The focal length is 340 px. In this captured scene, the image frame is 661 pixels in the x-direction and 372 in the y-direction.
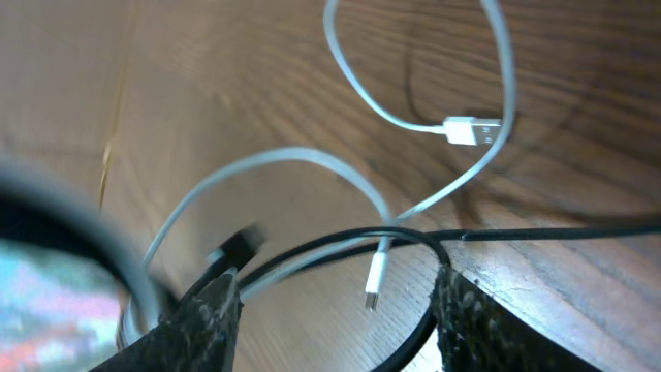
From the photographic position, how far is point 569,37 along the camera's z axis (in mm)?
137

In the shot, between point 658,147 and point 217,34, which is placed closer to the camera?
point 658,147

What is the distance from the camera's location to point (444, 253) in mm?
167

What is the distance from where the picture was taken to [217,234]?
13.86 inches

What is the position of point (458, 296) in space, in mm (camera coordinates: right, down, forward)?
(30, 26, 76)

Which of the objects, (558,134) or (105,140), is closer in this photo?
(558,134)

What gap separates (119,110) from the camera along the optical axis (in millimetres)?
711

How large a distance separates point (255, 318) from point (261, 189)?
0.372ft

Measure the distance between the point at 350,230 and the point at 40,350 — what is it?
1079mm

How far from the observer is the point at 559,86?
13.9 centimetres

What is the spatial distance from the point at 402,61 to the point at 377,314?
150 mm

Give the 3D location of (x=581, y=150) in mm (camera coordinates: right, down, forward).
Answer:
(101, -13, 132)

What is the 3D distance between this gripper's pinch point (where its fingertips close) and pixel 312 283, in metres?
0.152

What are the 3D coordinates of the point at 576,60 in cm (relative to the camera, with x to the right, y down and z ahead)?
(10.1, -5.0, 13.5)

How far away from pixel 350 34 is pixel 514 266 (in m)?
0.174

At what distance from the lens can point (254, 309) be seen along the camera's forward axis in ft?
0.964

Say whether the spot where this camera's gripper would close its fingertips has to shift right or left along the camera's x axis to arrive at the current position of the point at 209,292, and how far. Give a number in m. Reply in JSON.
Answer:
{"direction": "left", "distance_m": 0.028}

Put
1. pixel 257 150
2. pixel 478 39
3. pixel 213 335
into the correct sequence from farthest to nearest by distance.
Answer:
pixel 257 150 → pixel 478 39 → pixel 213 335

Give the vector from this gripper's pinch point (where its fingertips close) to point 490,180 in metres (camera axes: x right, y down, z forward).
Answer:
(0.077, -0.037, 0.062)

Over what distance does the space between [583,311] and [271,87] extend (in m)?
0.260

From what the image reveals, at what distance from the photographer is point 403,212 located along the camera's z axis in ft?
0.623

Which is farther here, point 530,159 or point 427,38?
point 427,38

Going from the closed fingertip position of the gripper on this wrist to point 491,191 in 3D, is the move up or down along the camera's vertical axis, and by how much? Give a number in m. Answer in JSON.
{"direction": "up", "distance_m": 0.031}

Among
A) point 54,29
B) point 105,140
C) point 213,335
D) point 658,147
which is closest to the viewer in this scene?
point 213,335

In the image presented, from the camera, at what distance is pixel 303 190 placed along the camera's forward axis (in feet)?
0.838

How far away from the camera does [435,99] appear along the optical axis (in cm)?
18.0

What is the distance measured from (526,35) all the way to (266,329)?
0.878 ft
